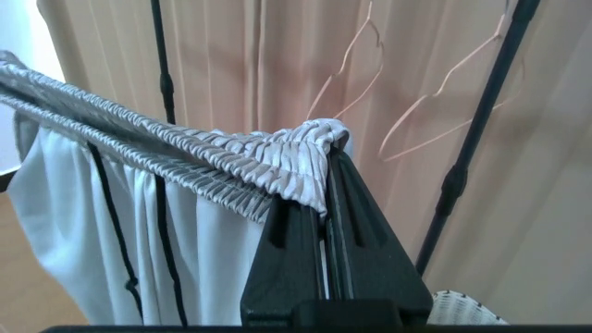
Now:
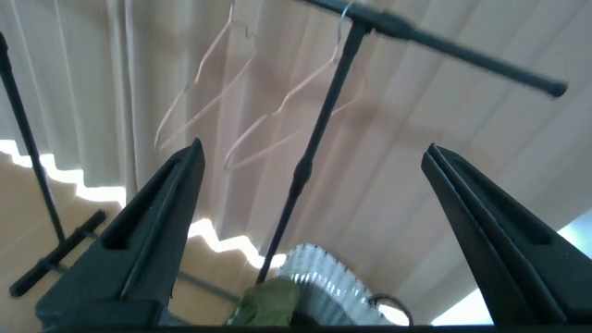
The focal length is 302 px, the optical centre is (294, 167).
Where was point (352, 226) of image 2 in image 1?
[511, 274]
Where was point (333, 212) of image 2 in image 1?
[481, 254]
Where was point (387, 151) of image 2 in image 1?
[557, 170]
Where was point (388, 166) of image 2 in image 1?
[561, 190]
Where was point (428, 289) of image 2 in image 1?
out of view
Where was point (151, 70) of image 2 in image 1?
[277, 107]
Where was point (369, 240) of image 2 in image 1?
[539, 296]
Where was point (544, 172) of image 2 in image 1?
out of view
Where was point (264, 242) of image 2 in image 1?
hidden
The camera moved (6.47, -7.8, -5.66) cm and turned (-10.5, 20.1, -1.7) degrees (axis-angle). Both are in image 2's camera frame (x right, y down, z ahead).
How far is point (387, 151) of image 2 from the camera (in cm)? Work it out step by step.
Same point in image 1: (557, 170)
Lens distortion: small
Corrected for the turn = (557, 170) rotated by (10.5, -20.1, 1.7) degrees = (412, 124)
Disparity in y = 124 - 151 = -27 px
Pixels from centre = 124 - 167 = -43 px
Depth = (focal length * move down - pixels from centre * move ahead) / disparity = (302 * (-7.8) - (-43) * (-5.66)) / (-27) = (-2355.6 - 243.38) / (-27) = -2598.98 / (-27) = 96.3 cm
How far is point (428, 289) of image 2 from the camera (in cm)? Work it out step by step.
Same point in image 1: out of view, so can't triangulate
Depth by eye ~ 119.8 cm
